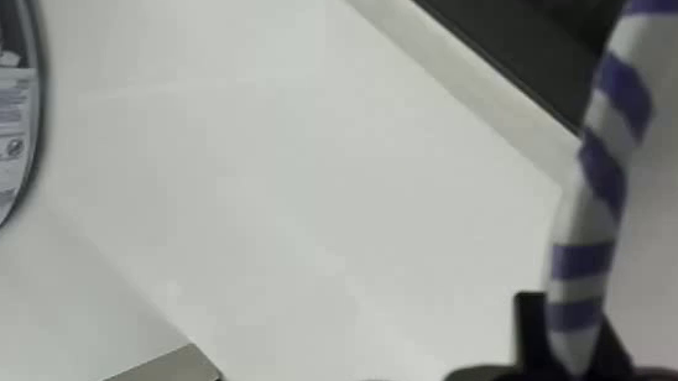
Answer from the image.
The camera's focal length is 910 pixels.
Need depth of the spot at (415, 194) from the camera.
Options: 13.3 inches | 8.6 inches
13.3 inches
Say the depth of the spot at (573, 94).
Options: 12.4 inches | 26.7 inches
12.4 inches
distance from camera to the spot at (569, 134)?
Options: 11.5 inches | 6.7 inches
11.5 inches
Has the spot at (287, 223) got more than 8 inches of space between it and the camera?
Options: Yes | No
Yes
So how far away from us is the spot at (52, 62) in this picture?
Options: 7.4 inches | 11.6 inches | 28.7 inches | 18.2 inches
18.2 inches
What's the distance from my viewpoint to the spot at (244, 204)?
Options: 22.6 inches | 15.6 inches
15.6 inches
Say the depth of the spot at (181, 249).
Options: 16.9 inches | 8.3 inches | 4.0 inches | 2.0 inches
16.9 inches
